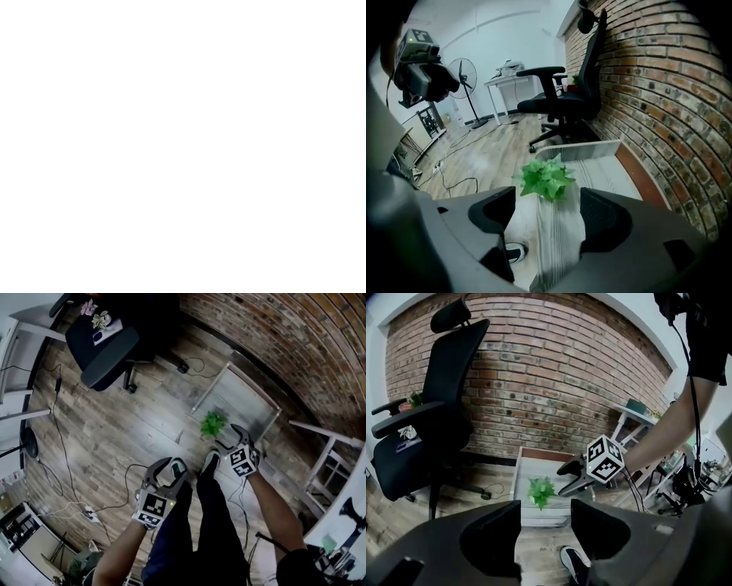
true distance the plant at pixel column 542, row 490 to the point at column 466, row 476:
75 centimetres
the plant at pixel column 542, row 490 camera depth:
31 centimetres
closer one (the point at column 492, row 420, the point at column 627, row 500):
the point at column 492, row 420
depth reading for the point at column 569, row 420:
78 centimetres
